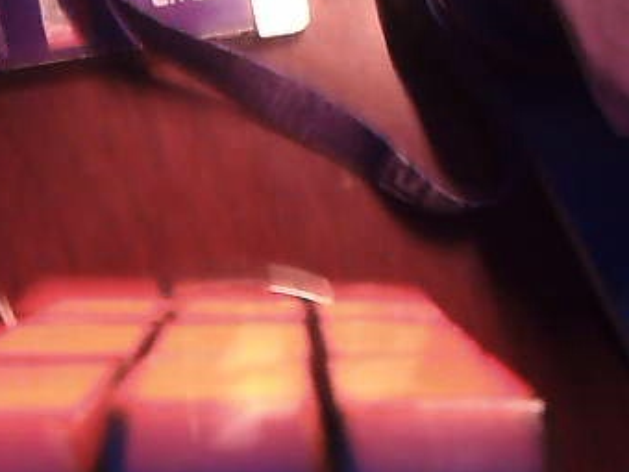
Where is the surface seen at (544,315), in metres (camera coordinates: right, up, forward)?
(0.063, -0.022, 0.231)

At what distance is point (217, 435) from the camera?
6.6 cm

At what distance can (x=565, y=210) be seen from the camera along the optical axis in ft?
0.743

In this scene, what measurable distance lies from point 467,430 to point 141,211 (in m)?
0.168

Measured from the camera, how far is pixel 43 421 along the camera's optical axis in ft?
0.213

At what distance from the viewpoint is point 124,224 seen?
22.2 cm

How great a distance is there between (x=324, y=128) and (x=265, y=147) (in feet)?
0.056

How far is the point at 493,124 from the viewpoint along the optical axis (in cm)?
23.1

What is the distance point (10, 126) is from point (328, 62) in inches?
3.44

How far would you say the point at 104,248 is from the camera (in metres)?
0.221

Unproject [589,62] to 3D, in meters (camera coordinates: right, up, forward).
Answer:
(0.070, 0.044, 0.212)

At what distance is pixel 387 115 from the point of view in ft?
0.762

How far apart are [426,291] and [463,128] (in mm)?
47

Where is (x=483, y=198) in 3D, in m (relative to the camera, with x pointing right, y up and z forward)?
(0.046, 0.010, 0.229)

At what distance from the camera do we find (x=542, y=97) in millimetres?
228

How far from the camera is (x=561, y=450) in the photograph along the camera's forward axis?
0.226m
